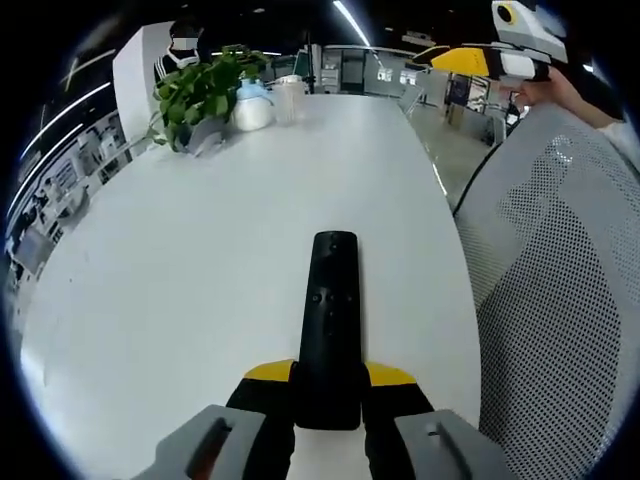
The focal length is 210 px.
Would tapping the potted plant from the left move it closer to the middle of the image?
yes
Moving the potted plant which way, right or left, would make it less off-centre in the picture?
right
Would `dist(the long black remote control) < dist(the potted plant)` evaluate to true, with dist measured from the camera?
yes
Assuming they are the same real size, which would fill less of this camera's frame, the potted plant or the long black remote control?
the potted plant
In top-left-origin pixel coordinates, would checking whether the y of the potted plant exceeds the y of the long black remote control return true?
no
